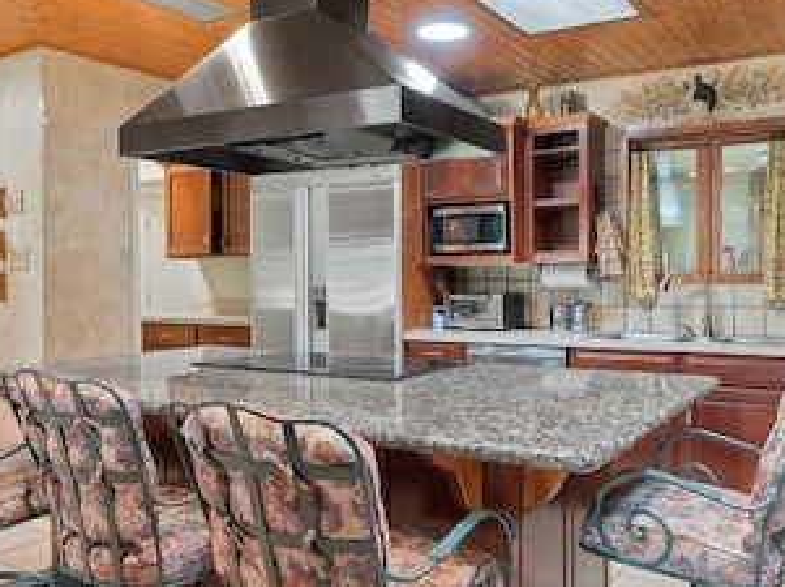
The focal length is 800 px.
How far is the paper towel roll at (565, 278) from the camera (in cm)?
492.6
